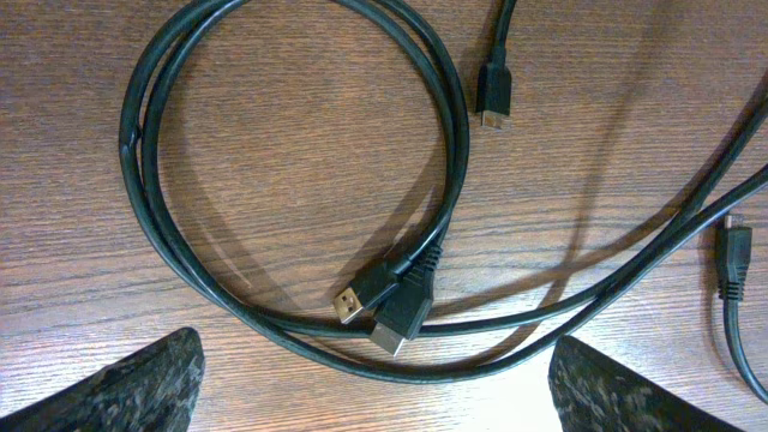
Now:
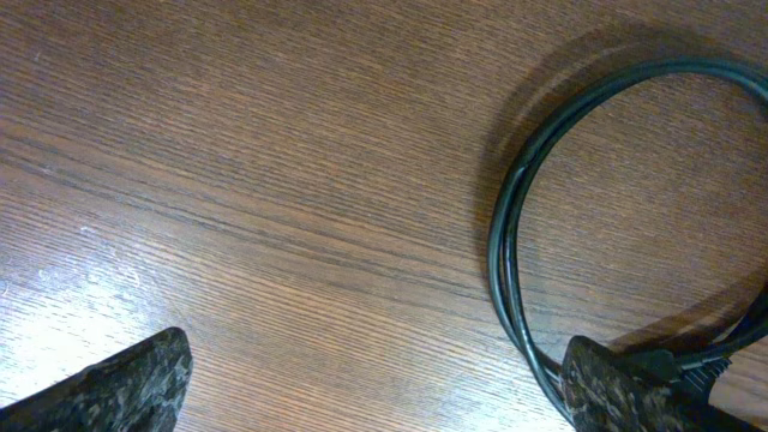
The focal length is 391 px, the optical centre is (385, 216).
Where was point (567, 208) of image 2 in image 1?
[224, 166]
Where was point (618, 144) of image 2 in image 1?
[242, 87]
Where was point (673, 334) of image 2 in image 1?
[392, 243]
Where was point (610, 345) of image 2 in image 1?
[340, 277]
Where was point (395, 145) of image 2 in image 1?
[21, 173]
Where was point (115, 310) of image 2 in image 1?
out of view
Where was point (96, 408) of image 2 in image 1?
on the gripper
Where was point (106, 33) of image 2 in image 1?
out of view
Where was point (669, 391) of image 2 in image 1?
on the gripper
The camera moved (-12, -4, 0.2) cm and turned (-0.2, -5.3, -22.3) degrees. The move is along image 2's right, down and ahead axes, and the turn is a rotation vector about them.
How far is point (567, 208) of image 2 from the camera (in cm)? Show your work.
Match in image 1: (224, 166)
Lens distortion: small
Corrected for the turn = (224, 166) rotated by (0.2, 5.3, 22.3) degrees = (294, 117)
Disparity in x = 294 - 567 = -273 px
Pixels from centre = 294 - 385 = -91 px
Depth = (focal length * move right - pixels from centre * move ahead) / disparity = (391 * (-12) - (-91) * 0.2) / (-273) = (-4692 - (-18.2)) / (-273) = -4673.8 / (-273) = 17.1 cm
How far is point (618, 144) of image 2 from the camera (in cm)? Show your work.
Match in image 1: (242, 87)
Lens distortion: small
Corrected for the turn = (242, 87) rotated by (0.2, 5.3, 22.3) degrees = (339, 52)
Disparity in x = 339 - 618 = -279 px
Pixels from centre = 339 - 385 = -46 px
Depth = (focal length * move right - pixels from centre * move ahead) / disparity = (391 * (-12) - (-46) * 0.2) / (-279) = (-4692 - (-9.2)) / (-279) = -4682.8 / (-279) = 16.8 cm
